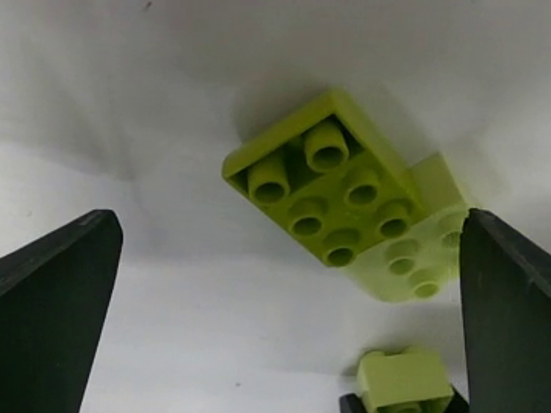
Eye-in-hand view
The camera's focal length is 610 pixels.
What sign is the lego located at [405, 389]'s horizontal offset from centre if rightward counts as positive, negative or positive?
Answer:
positive
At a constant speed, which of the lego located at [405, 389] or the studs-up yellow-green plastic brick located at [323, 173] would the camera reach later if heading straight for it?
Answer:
the lego
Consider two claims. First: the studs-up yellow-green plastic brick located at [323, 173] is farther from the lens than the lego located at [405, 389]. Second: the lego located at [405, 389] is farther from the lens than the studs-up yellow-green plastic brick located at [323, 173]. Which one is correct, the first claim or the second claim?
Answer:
the second claim
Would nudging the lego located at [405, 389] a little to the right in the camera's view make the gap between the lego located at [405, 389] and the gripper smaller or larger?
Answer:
larger
